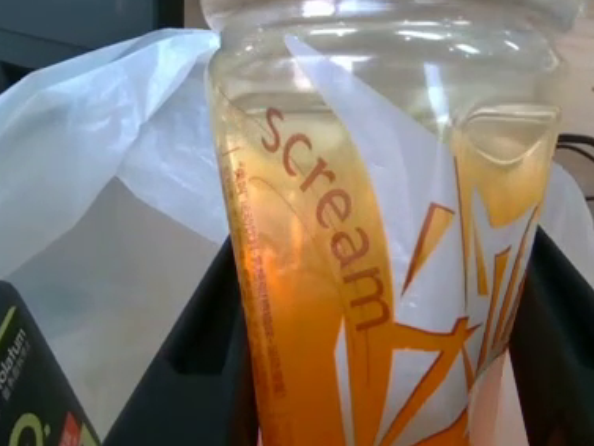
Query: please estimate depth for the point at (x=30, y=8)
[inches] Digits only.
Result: 10
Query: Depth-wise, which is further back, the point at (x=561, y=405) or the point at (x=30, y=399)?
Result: point at (x=30, y=399)
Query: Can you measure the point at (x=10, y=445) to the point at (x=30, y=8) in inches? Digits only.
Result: 8
